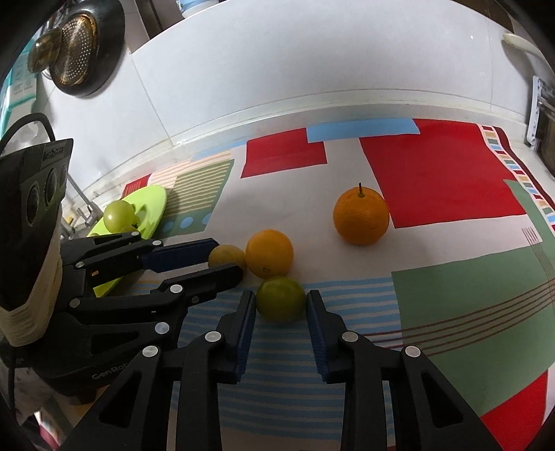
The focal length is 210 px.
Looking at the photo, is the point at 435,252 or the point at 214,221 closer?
the point at 435,252

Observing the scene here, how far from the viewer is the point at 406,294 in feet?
0.374

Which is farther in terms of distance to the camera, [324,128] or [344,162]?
[324,128]

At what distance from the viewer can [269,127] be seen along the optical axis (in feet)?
0.926

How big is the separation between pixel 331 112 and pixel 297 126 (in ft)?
0.176

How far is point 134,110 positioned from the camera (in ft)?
0.863

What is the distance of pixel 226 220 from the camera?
20.5cm

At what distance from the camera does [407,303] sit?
0.110m

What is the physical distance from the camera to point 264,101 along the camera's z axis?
0.266 m

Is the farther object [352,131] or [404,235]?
[352,131]

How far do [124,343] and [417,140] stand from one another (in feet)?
1.068

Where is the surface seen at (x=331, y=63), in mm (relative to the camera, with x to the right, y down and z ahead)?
(69, -237, 212)

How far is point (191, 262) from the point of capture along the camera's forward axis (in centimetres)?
15.0

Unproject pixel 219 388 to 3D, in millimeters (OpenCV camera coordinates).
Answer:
(-37, 92, 104)

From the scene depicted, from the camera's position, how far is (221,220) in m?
0.207

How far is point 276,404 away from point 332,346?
2.32 inches

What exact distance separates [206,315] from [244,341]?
72mm

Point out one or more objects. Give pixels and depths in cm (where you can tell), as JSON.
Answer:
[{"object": "green round fruit", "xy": [280, 300], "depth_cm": 11.1}, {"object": "hanging colander", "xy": [80, 59]}, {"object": "faucet", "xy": [89, 218]}]
